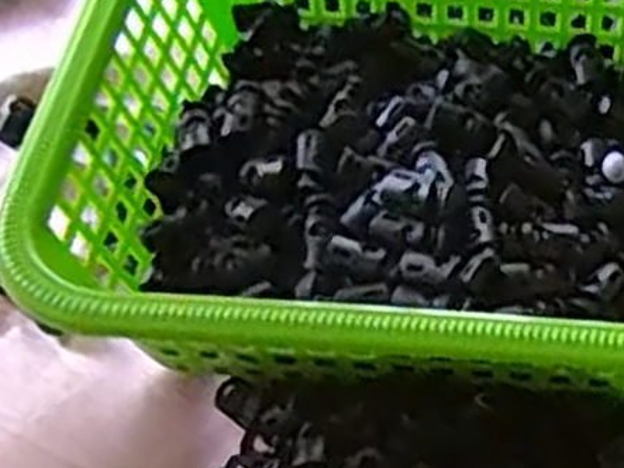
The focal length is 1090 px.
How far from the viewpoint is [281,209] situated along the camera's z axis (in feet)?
1.291

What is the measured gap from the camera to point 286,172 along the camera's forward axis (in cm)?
39.8

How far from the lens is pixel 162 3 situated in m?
0.443

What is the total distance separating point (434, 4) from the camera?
46.6 centimetres

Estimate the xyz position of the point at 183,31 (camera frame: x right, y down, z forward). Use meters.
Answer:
(-0.048, -0.079, 0.454)

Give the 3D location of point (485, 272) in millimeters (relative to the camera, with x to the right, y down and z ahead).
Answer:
(57, 13, 356)

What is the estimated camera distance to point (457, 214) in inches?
14.41

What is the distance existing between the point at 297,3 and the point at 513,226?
0.166m

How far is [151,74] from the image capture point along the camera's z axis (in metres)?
0.430

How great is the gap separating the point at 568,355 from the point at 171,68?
21.0 centimetres

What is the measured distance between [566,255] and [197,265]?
12.7cm

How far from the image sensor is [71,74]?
391 mm

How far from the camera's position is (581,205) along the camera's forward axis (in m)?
0.384

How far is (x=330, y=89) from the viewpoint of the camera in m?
0.439

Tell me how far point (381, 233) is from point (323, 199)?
0.029m

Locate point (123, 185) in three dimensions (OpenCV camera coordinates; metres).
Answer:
(-0.064, -0.016, 0.407)

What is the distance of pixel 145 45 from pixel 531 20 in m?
0.157

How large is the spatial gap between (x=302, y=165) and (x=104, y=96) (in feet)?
0.231
